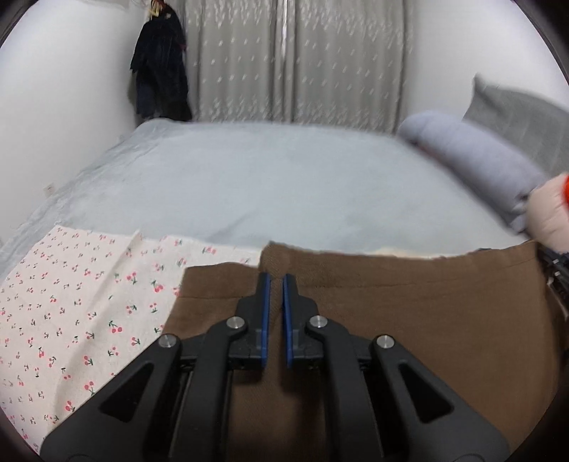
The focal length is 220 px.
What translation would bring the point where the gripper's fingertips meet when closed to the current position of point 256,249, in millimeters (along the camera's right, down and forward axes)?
(-26, -5, 171)

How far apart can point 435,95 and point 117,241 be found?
2.538 metres

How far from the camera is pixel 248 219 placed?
363mm

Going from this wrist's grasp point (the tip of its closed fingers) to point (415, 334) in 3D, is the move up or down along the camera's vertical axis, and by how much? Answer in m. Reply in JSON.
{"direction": "down", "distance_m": 0.042}

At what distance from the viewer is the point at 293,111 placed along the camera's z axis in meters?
1.993

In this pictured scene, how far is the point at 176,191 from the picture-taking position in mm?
434

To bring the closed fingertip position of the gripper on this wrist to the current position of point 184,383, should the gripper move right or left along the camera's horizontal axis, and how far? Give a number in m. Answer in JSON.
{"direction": "left", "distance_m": 0.030}

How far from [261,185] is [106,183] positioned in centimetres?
44.1

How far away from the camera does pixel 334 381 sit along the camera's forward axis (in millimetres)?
48

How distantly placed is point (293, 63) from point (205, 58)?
87.6cm

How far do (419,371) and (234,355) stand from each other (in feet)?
0.197

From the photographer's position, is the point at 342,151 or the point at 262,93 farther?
the point at 262,93

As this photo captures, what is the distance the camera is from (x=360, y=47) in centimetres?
155.6

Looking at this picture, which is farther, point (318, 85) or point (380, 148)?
point (318, 85)

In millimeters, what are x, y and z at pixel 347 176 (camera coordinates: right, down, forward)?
(187, -135, 544)

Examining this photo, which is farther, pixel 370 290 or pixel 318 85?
pixel 318 85

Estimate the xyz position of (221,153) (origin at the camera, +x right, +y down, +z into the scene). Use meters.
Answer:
(-0.169, -0.228, 0.637)

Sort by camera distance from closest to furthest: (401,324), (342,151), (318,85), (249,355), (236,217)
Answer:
(249,355)
(401,324)
(236,217)
(342,151)
(318,85)

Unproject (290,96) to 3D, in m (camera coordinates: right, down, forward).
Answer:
(0.136, -1.298, 1.888)

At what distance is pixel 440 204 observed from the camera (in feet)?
1.538

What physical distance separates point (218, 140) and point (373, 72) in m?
2.034

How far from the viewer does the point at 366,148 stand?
2.652ft

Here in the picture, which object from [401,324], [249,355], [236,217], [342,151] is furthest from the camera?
[342,151]

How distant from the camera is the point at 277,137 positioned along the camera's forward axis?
2.698ft

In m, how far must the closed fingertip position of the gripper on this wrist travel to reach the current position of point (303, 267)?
0.036

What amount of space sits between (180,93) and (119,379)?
7.748 ft

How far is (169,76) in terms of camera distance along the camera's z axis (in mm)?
1537
